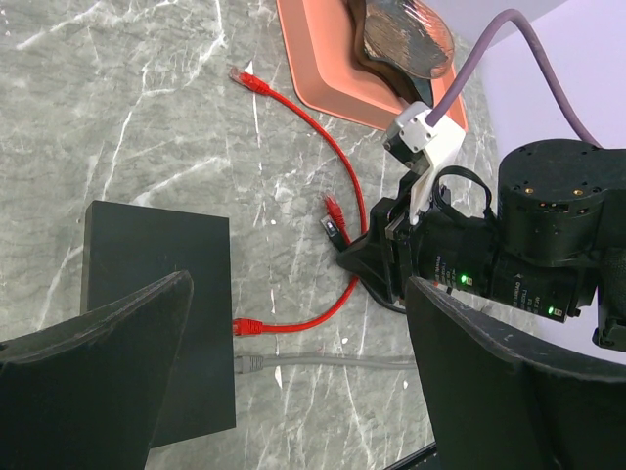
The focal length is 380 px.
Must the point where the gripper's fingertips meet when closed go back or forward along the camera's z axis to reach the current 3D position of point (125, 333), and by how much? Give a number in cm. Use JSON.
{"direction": "back", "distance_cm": 5.0}

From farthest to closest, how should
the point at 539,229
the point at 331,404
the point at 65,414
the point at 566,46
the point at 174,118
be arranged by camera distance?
the point at 566,46 > the point at 331,404 > the point at 174,118 > the point at 539,229 > the point at 65,414

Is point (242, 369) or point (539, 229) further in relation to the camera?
point (242, 369)

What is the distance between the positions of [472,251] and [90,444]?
0.253 m

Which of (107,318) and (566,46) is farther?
(566,46)

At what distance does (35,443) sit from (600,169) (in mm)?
249

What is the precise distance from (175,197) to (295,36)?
0.794 ft

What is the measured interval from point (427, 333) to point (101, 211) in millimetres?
221

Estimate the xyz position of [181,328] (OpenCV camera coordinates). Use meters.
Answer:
(-0.049, 0.034, 0.143)

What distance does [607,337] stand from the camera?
8.93 inches

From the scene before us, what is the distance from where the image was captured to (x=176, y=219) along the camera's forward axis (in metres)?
0.281

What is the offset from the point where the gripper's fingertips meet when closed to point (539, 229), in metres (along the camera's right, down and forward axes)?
(0.133, -0.022, 0.062)

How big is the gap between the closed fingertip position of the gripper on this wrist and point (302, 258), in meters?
0.234

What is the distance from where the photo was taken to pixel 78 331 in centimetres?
8.8

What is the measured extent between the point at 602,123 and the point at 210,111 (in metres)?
0.712

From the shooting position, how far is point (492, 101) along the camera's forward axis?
84.4 cm

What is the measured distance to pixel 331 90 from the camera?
41.9 centimetres

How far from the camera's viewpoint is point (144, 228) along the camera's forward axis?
0.868ft

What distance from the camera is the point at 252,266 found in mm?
344

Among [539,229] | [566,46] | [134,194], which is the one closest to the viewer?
[539,229]

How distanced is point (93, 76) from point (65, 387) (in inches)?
11.34

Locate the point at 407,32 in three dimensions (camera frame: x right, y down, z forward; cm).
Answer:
(13.2, -28.3, 52.5)

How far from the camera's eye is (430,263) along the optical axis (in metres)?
0.292

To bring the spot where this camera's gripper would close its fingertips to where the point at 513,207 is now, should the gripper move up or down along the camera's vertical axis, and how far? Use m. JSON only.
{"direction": "up", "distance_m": 0.035}

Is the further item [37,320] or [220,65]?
[220,65]

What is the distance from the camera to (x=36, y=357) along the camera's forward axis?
0.069m

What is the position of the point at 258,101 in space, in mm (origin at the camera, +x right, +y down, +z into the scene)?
(-54, -140, 393)
